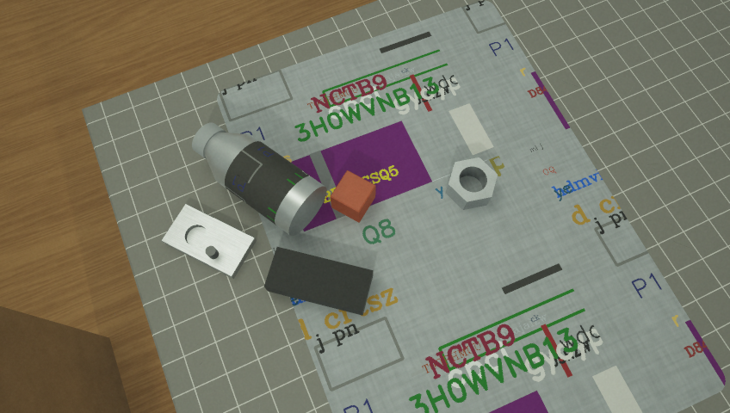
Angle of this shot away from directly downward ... 21 deg
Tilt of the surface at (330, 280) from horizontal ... 0 deg
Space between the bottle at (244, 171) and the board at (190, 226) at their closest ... 2.0 cm
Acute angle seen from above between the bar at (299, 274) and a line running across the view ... 14 deg
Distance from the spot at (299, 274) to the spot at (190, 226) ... 10.8 cm
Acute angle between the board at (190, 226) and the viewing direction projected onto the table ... 63 deg
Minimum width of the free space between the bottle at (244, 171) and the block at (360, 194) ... 0.7 cm
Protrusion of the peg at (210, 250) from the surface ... 1.0 cm
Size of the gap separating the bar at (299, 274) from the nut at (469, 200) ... 9.9 cm
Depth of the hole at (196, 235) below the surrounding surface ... 0.6 cm
